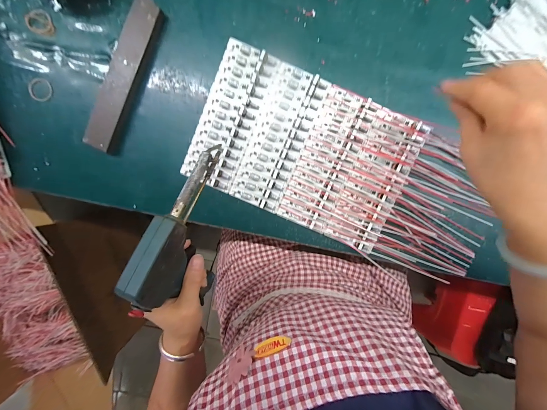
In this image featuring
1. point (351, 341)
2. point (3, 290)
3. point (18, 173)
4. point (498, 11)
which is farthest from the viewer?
point (3, 290)

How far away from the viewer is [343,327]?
0.262m

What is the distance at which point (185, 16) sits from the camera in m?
0.308

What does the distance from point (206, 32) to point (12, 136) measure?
0.318 m

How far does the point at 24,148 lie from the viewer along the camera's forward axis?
0.334m

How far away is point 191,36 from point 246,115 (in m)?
0.127

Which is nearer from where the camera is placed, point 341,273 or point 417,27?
point 417,27

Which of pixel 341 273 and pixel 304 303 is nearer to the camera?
pixel 304 303

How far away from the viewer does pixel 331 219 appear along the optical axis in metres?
0.336

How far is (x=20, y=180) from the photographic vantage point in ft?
1.105

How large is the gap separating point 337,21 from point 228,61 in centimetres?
15.4

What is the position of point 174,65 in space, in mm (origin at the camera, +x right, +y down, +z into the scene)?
(-137, -192, 317)

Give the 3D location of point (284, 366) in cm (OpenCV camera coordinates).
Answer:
(1.1, 16.4, 23.4)

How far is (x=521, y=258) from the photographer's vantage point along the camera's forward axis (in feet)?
0.741

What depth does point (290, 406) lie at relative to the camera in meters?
0.210

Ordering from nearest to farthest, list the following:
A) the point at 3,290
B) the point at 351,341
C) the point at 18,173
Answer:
the point at 351,341, the point at 18,173, the point at 3,290

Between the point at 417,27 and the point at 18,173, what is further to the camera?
the point at 18,173

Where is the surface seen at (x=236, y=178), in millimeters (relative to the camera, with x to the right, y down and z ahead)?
(-53, -39, 333)

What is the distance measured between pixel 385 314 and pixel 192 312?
235 millimetres

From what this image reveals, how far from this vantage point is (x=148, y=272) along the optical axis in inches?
8.13

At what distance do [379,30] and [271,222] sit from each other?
29.8cm

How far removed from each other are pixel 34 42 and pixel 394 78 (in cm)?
49.9

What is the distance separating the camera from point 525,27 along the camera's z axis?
0.291 metres
